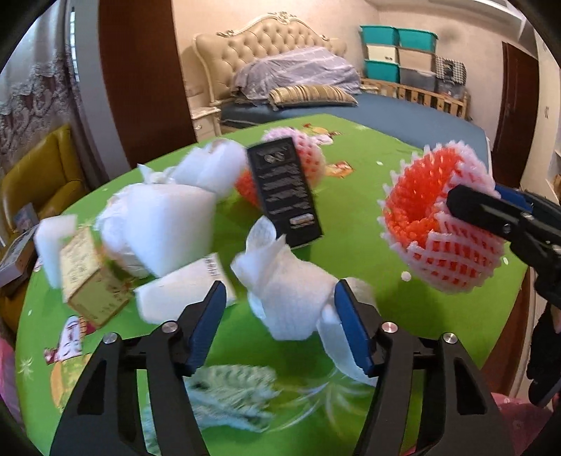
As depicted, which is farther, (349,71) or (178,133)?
(349,71)

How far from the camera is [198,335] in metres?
0.071

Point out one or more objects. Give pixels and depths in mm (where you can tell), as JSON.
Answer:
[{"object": "teal patterned rag", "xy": [228, 396], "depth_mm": 94}, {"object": "black box", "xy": [282, 191], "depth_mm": 148}, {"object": "tan carton", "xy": [91, 281]}, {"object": "crumpled white paper towel", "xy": [291, 295], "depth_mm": 104}]

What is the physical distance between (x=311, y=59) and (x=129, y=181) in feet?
5.994

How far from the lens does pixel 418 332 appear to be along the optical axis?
11.4 centimetres

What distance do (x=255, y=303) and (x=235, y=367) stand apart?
0.047 metres

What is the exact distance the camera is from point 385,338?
65mm

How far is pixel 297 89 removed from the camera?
1.139m

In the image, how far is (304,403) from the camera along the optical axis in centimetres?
9.2

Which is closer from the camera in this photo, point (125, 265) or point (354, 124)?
point (125, 265)

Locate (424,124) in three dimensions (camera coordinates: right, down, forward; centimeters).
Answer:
(76.8, -58.1, 88.2)

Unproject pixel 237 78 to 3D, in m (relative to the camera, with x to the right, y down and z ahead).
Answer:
(-0.355, -1.188, 1.348)

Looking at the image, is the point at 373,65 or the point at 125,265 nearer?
the point at 125,265

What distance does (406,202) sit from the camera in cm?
11.5

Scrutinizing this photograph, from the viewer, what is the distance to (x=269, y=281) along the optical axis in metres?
0.107

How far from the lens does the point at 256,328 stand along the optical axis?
0.131 meters

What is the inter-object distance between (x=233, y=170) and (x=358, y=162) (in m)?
0.201

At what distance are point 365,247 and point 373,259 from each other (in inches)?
0.56
